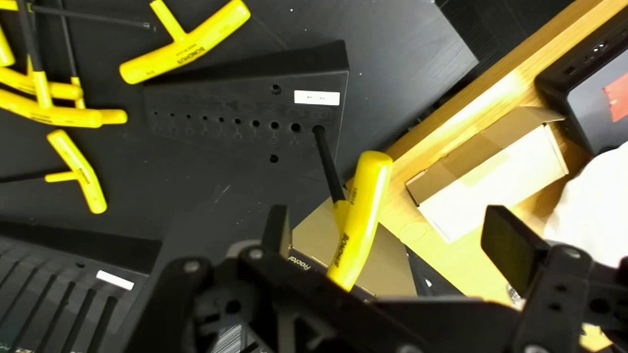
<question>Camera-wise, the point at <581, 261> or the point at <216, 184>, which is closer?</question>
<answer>the point at <581, 261></answer>
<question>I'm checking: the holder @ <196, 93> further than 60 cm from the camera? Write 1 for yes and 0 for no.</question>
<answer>0</answer>
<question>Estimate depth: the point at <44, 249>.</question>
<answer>41.6 cm</answer>
